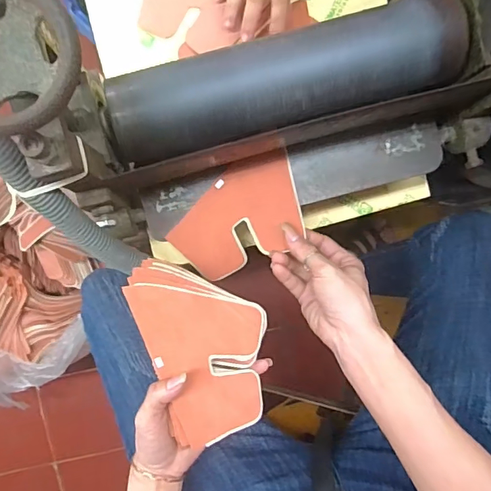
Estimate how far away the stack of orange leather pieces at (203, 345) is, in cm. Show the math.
Endpoints: (150, 260), (214, 444)
Actual size ≈ 17.5 cm
Size in pixels = √((214 - 150)² + (444 - 260)²) = 195 px
Focal length ≈ 450 px
Distance = focal length · actual size / size in pixels = 450 · 17.5 / 195 = 40.4 cm
